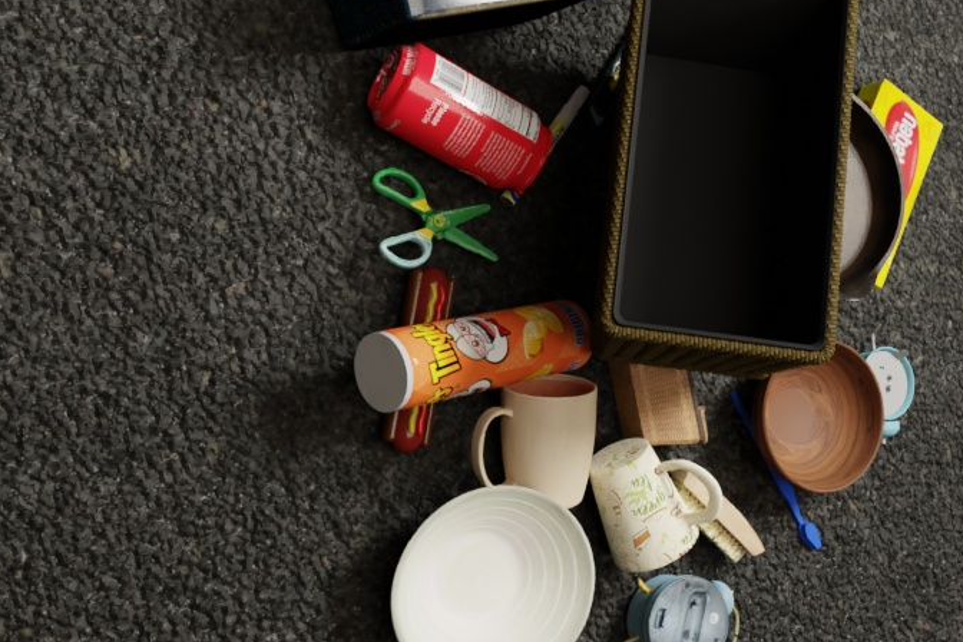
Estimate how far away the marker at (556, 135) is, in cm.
116.5
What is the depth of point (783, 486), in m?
1.293
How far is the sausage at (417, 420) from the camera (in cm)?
108.6
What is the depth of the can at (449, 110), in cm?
108.9
